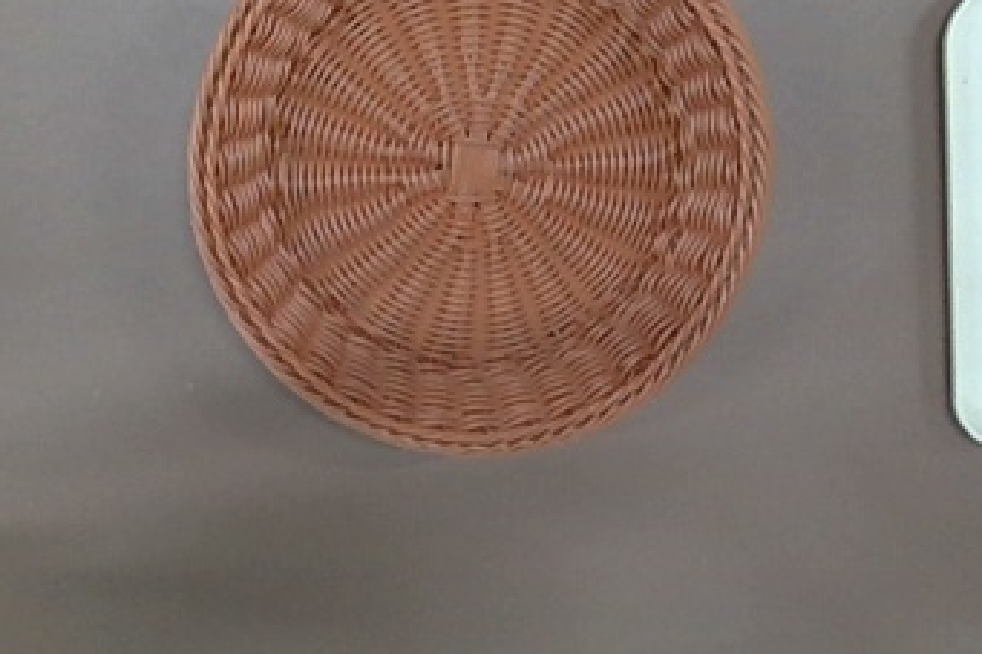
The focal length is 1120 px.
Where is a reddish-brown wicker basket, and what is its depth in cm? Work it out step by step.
Location: (479, 162)
Opposite edges: (223, 31), (736, 288)
Size in the image = sqrt((736 - 223)**2 + (288 - 31)**2) = 574 px
Real size ~ 29.0 cm
Distance = focal length * real size / size in the image = 1120 * 29.0 / 574 = 56.6 cm
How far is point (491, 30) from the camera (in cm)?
59.0
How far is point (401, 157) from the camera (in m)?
0.60
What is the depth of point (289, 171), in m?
0.60
